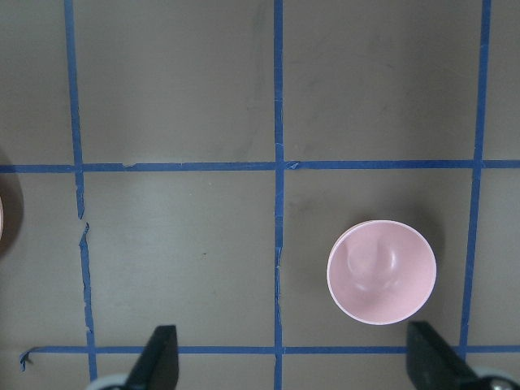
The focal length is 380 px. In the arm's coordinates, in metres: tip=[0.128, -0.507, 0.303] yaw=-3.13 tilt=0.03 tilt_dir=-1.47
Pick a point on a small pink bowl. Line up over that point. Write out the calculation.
Small pink bowl: at (382, 268)
Going straight down, the gripper lands at: (274, 224)
Offset right in the image ≈ 0.132 m
Offset up in the image ≈ -0.058 m
Image right, in the arm's axes = (cos(yaw), sin(yaw)) = (cos(-3.13), sin(-3.13)) = (-1.000, -0.012)
Image up, in the arm's axes = (-sin(yaw), cos(yaw)) = (0.012, -1.000)
Move = offset right · image right + offset up · image up = 0.132 · (-1.000, -0.012) + (-0.058) · (0.012, -1.000) = (-0.133, 0.056) m
Goal = tip + move = (0.128, -0.507) + (-0.133, 0.056) = (-0.005, -0.451) m
Distance to move = √((-0.133)² + 0.056²) = 0.144 m
Lined up already (within 0.02 m)? 0.144 ≥ 0.02, so no
